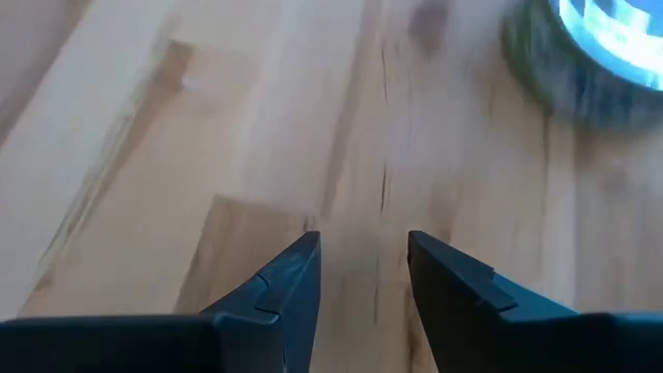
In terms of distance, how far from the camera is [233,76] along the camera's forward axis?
0.14 m

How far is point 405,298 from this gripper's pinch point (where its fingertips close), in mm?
23

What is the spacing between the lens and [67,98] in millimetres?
138

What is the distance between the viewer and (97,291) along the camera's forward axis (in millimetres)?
115

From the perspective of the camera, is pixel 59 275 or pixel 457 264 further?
pixel 59 275

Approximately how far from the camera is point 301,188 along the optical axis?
0.13 metres

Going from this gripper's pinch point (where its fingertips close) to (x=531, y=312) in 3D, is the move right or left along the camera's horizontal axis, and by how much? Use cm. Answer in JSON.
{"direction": "right", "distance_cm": 2.4}

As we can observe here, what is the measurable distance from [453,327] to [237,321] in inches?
2.09

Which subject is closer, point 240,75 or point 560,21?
point 560,21

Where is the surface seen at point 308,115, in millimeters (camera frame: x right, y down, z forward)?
(-12, -29, 136)

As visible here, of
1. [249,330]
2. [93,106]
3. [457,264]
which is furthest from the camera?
[93,106]

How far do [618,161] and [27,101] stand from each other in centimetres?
23.9

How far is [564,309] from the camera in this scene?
0.06 meters

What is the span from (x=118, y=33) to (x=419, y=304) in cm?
16.6

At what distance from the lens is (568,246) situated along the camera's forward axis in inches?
4.77

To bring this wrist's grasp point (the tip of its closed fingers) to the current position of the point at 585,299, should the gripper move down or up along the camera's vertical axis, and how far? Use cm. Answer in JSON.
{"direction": "down", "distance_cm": 2.0}

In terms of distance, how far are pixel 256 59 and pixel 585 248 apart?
148mm

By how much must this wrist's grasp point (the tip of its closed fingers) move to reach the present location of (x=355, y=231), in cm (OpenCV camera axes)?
(-0.5, -0.3, 1.3)

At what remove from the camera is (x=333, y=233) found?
0.12m

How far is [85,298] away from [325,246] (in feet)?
0.28

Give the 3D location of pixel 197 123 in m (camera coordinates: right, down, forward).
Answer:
(-0.057, -0.026, 0.135)

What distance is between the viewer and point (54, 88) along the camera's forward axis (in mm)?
139

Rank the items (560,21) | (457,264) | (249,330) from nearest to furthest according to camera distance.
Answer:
(249,330) → (457,264) → (560,21)

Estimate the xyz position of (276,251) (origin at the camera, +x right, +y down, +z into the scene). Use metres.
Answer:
(-0.022, 0.022, 0.119)

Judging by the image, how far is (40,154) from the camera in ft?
0.43

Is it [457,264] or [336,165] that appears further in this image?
[336,165]

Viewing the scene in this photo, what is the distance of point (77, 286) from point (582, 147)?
0.20m
